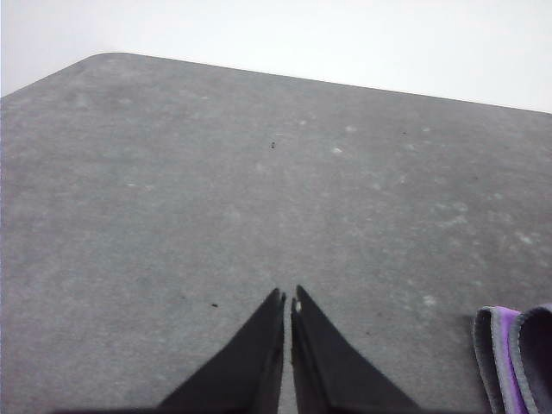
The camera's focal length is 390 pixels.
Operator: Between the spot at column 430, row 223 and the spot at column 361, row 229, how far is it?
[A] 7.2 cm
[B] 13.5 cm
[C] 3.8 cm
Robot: A
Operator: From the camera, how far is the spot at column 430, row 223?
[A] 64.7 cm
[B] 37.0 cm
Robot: B
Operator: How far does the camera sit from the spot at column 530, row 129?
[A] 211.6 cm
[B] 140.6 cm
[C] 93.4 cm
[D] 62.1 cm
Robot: D
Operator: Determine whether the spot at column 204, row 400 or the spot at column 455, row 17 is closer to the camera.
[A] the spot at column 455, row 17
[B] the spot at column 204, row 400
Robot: B
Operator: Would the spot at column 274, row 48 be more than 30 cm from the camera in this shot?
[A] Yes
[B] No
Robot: A
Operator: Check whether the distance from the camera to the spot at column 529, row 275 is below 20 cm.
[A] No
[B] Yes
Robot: A
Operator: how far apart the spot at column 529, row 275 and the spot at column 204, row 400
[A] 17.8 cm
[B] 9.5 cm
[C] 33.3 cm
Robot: C
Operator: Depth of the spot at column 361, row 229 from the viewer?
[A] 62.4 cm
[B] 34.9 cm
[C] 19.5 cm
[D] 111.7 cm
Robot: B
